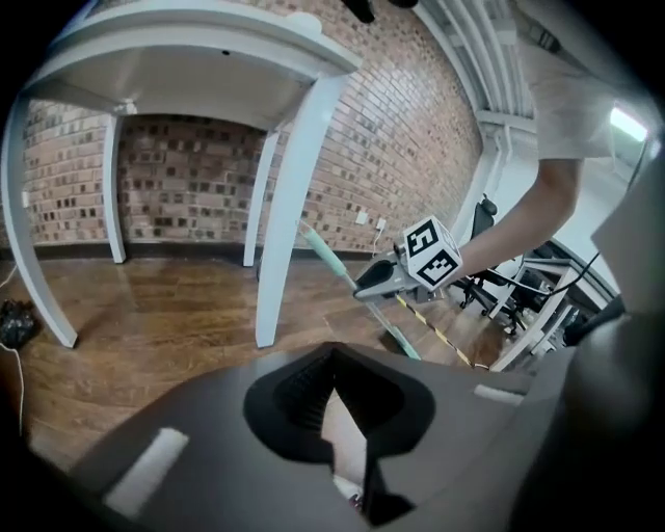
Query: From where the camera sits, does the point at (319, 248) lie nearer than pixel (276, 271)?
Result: yes
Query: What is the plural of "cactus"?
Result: Cacti or cactuses
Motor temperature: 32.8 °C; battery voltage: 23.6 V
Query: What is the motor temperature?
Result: The motor temperature is 32.8 °C.
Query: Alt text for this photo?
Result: A fisheye view of a room with a white table, a brick wall, and a person's arm extended beside a handheld gripper with a marker cube.
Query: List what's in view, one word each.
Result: Table, wall, floor, arm, gripper, cube, chair, cable, light
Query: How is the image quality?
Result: The image is slightly soft, with strong fisheye distortion and dark corners.
